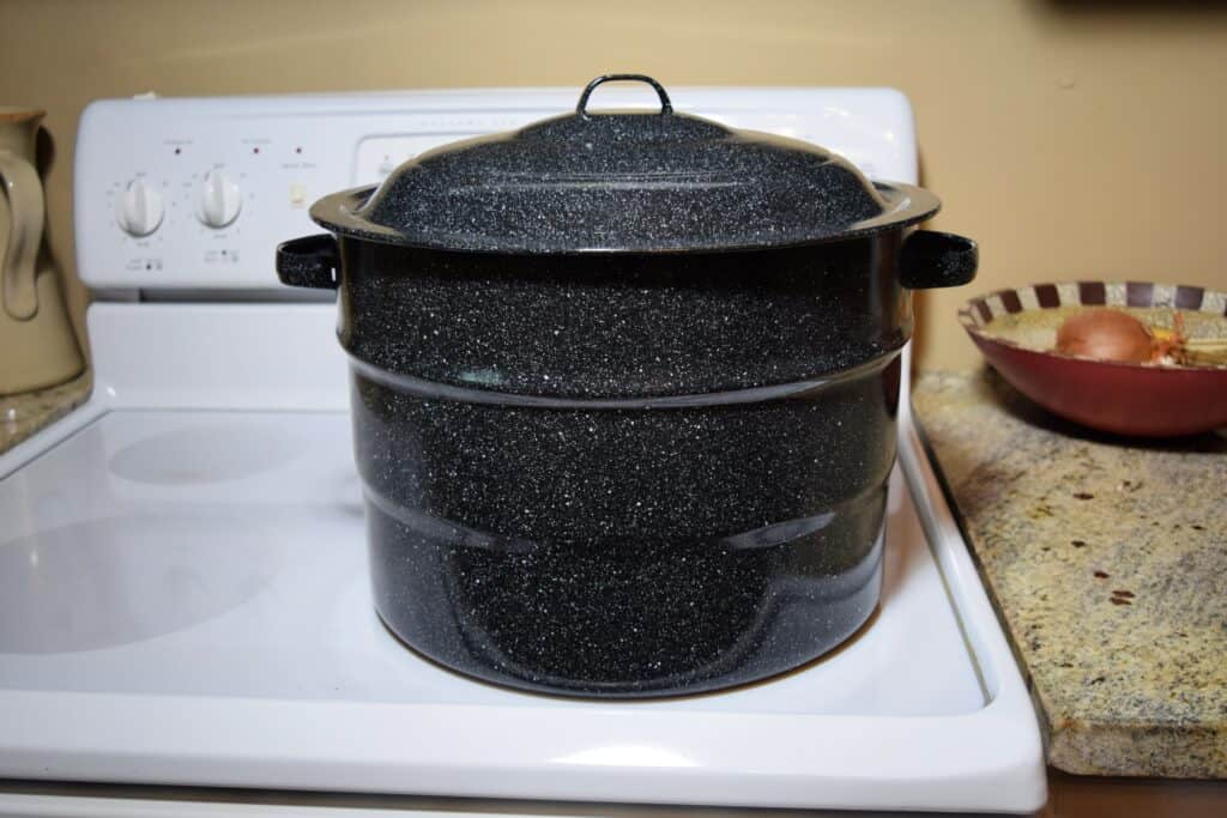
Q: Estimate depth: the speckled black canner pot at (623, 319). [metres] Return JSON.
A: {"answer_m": 1.003}
